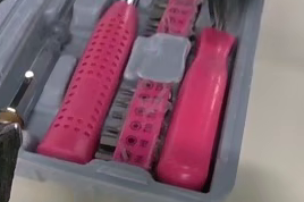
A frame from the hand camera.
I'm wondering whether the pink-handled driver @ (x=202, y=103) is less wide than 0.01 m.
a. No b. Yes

a

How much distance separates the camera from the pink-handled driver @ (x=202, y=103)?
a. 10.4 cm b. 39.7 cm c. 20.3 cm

c

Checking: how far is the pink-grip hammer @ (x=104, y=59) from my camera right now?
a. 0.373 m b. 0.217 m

b

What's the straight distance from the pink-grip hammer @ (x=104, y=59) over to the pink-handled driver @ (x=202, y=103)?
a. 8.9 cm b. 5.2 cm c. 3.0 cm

b

